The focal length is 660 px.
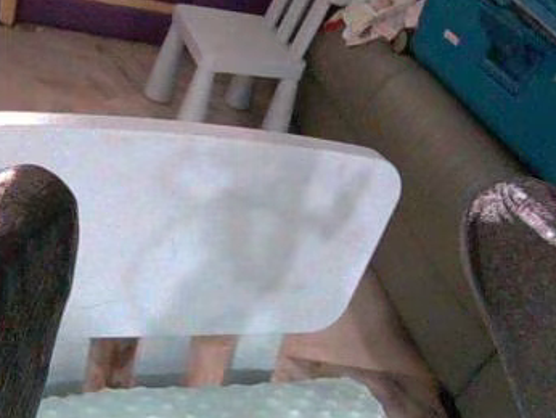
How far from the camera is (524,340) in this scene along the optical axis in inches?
3.54

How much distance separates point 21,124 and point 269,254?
24.3cm

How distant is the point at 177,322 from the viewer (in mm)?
591

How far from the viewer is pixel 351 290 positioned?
2.132 ft

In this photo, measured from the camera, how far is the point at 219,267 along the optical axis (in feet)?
1.888

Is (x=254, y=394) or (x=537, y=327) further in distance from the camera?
(x=254, y=394)

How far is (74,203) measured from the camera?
3.89 inches

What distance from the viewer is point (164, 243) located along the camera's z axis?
54.2cm

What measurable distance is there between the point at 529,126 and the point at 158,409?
0.845 metres

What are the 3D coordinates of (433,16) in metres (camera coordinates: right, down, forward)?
(0.326, -0.407, 1.377)

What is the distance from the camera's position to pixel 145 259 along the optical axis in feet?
1.781

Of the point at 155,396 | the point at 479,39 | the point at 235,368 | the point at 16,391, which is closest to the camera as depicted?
the point at 16,391

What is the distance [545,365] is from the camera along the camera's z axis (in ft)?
0.278

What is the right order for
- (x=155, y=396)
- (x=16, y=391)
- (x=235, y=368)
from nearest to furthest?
(x=16, y=391), (x=155, y=396), (x=235, y=368)

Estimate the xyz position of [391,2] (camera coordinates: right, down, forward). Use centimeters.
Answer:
(26.6, -48.8, 152.7)

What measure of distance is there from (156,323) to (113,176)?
0.511 ft

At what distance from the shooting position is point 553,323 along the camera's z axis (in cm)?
8.2

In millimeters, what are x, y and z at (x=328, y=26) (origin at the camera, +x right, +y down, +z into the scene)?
(124, -454, 1604)

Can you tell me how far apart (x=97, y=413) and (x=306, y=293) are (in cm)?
22.0

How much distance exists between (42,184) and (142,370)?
552 mm

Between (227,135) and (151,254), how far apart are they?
11.8cm

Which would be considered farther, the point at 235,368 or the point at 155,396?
the point at 235,368
